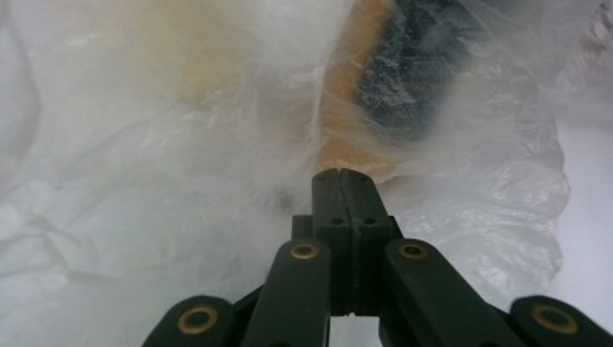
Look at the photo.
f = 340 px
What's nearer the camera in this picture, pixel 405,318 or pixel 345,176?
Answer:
pixel 405,318
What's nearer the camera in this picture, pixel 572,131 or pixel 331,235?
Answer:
pixel 331,235
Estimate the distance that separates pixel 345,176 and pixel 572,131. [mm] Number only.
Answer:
193
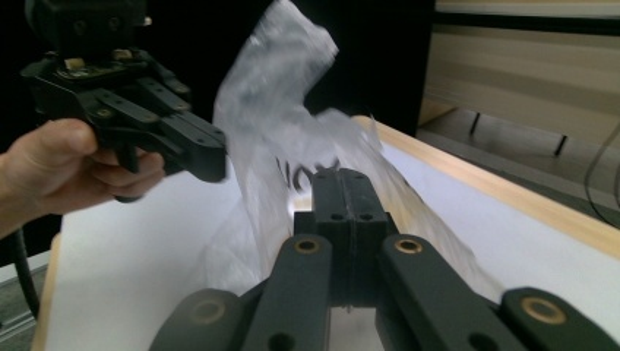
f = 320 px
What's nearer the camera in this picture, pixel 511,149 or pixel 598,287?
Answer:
pixel 598,287
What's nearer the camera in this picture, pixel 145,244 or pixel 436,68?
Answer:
pixel 145,244
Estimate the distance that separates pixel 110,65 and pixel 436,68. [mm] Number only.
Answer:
1708
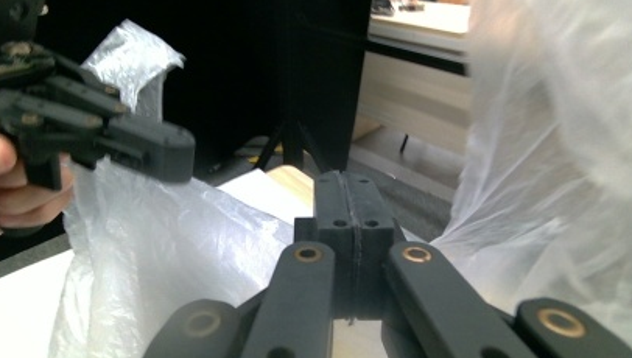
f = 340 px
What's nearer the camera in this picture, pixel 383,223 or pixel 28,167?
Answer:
pixel 383,223
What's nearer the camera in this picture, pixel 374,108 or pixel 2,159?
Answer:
pixel 2,159
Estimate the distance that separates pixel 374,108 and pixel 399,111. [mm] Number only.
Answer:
147
